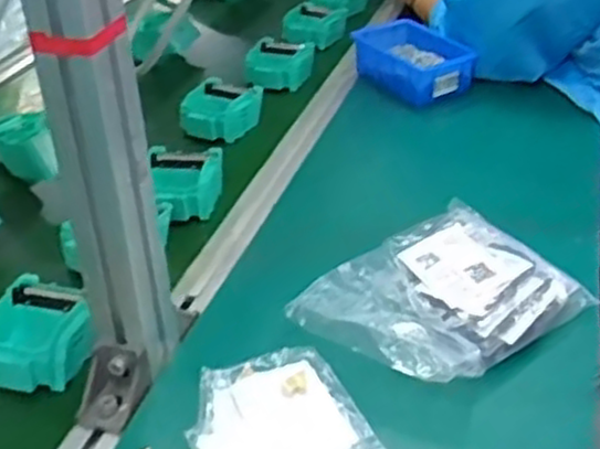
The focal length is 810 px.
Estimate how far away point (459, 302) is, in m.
0.600
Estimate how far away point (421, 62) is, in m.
0.989
